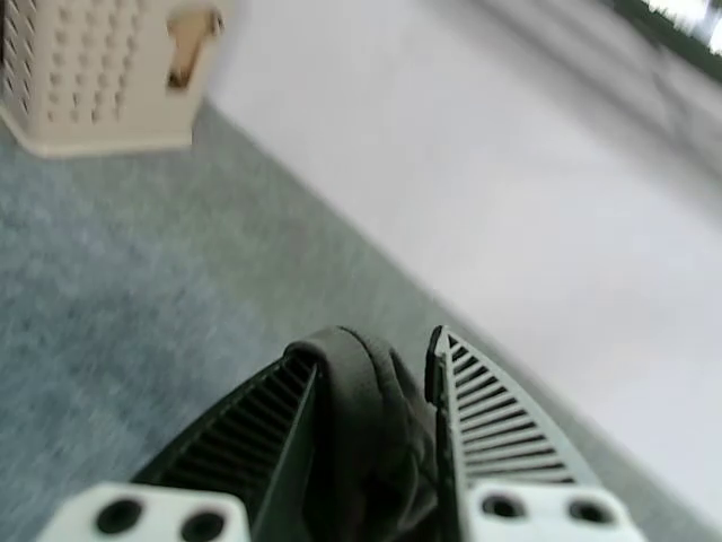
Along the viewing direction, how far away is the pale perforated basket at <91, 68>? about 35.3 cm
Along the viewing direction, how far away is pixel <524, 114>? about 41.4 cm
Along the viewing direction, how far away is pixel <450, 218>? about 47.3 cm
Along the viewing direction, how far away is pixel <43, 219>? about 34.6 cm
Along the viewing direction, how far away is pixel <474, 86>? about 42.2 cm
Along the viewing direction, how far away is pixel <659, 255>? about 40.6 cm
How far does pixel <676, 229> lie from the point of view of this shot? about 39.5 cm
